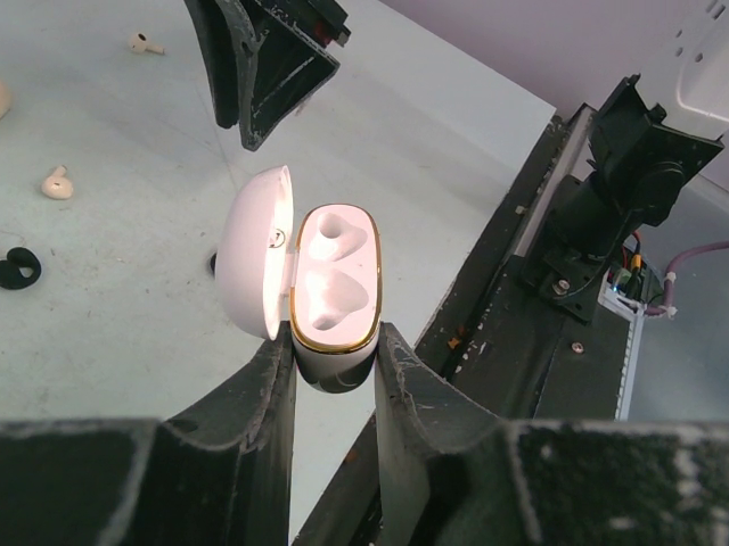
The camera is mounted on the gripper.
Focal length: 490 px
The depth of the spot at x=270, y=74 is 11.1 in.
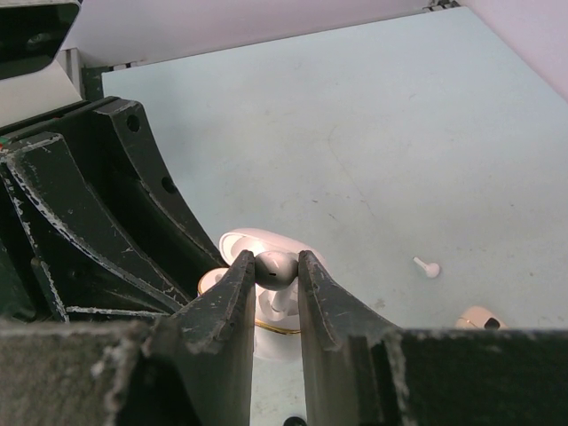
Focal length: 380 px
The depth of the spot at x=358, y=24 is 28.3 in.
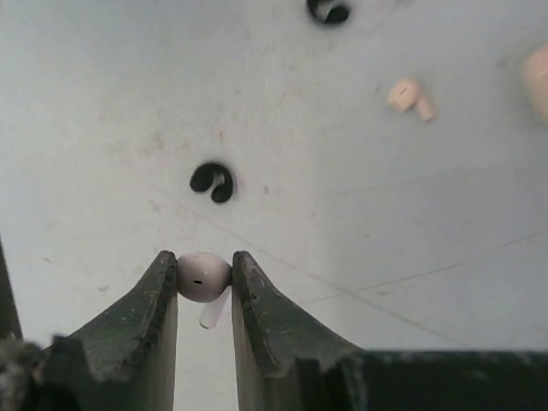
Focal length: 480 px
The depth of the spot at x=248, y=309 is 3.8 in.
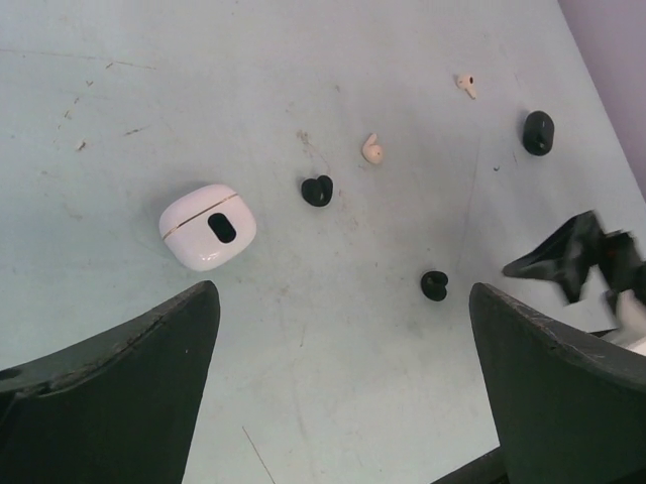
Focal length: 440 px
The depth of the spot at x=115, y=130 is 10.6 in.
